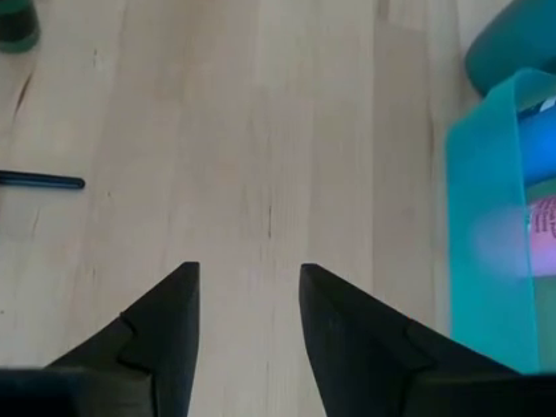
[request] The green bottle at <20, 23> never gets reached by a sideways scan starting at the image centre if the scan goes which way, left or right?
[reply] right
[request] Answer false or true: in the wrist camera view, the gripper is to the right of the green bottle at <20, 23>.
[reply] true
